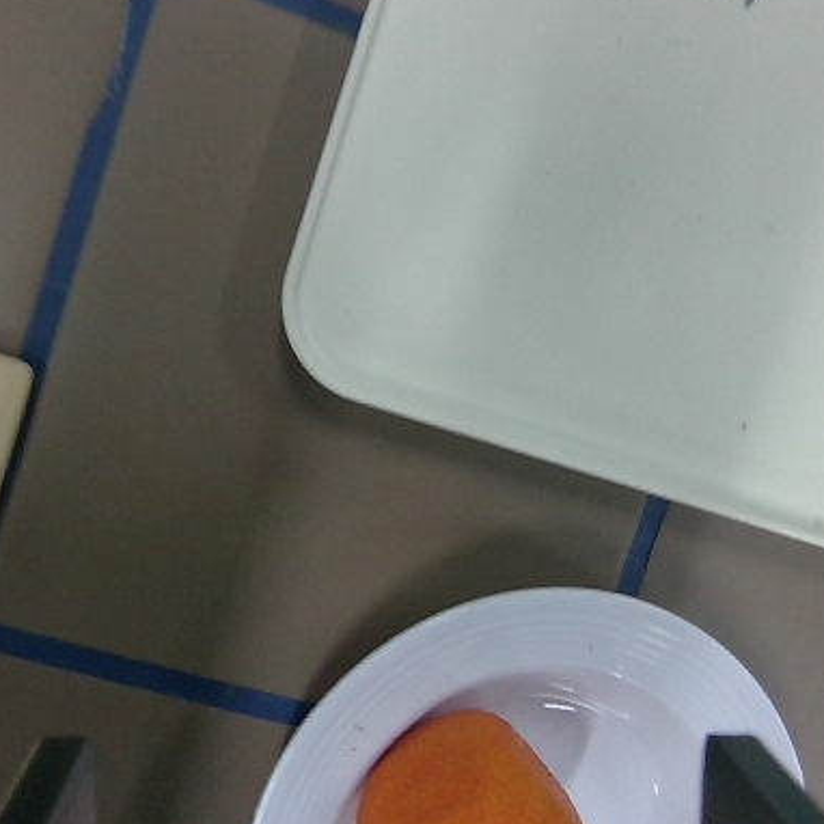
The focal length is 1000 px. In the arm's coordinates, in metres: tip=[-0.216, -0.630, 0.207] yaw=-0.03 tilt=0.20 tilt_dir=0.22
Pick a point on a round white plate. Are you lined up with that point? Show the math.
Round white plate: pixel (613, 689)
Going straight down, the gripper lands at: (237, 529)
Offset right in the image ≈ 0.136 m
Offset up in the image ≈ -0.065 m
Image right, in the arm's axes = (cos(yaw), sin(yaw)) = (cos(-0.03), sin(-0.03)) = (1.000, -0.030)
Image up, in the arm's axes = (-sin(yaw), cos(yaw)) = (0.030, 1.000)
Move = offset right × image right + offset up × image up = 0.136 × (1.000, -0.030) + (-0.065) × (0.030, 1.000) = (0.134, -0.069) m
Goal = tip + move = (-0.216, -0.630) + (0.134, -0.069) = (-0.082, -0.699) m
Length of the move = √(0.134² + (-0.069)²) = 0.151 m
Lined up (within 0.02 m)? 0.151 ≥ 0.02, so no
